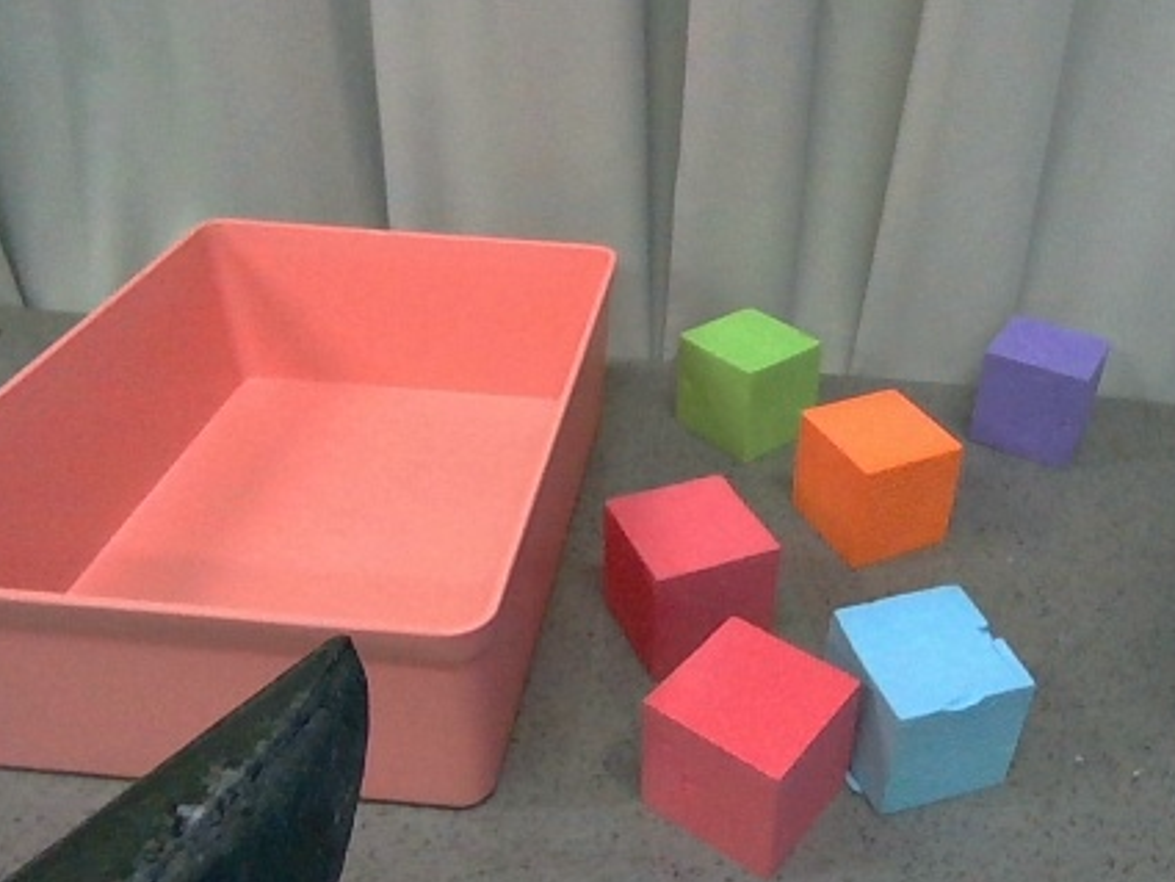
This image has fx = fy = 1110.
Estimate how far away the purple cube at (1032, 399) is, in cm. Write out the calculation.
Physical size: about 8.1 cm
Edge pixels: (1017, 455), (1054, 325)
Size in pixels = sqrt((1054 - 1017)^2 + (455 - 325)^2) = 135 px
Distance = focal length * physical size / size in pixels = 1110 * 8.1 / 135 = 66.6 cm
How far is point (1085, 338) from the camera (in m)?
0.656
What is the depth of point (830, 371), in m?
0.739
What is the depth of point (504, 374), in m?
0.671
